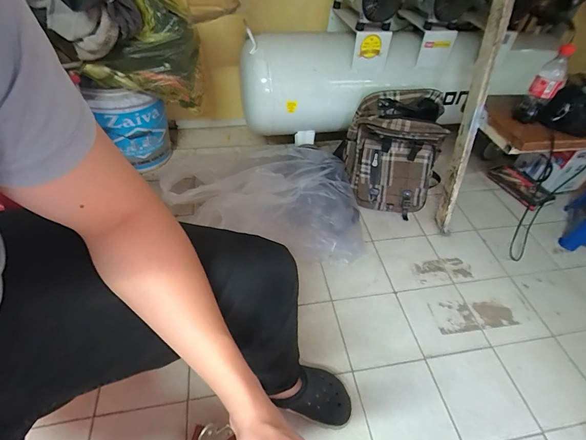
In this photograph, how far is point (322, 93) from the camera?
1080 millimetres

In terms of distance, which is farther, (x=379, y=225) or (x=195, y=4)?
(x=379, y=225)

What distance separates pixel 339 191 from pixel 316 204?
106 mm

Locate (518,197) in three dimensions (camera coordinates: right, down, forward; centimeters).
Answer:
(82.5, -8.1, 118.5)

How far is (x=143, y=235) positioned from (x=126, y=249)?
19mm

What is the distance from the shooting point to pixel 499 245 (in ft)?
3.564

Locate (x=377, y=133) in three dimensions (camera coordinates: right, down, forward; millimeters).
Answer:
(260, -264, 993)

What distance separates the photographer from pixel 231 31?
1.092 metres

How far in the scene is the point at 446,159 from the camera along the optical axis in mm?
1369

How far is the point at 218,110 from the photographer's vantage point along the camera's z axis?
1367 millimetres

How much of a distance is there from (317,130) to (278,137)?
0.797 ft

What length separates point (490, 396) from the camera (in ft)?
2.497

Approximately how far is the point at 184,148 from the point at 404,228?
0.936 m

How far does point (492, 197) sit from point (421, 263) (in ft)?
1.501

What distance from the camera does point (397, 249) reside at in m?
1.063

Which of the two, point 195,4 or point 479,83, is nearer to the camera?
point 195,4

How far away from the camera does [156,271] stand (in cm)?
31.1

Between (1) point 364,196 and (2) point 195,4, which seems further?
(1) point 364,196

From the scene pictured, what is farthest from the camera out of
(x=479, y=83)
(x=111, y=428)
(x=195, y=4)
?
(x=479, y=83)

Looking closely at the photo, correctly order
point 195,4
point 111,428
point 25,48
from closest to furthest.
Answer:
point 25,48, point 111,428, point 195,4

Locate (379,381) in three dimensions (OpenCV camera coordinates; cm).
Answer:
(21.0, 39.4, 78.9)

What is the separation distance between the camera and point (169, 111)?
54.53 inches

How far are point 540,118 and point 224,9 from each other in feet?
2.816
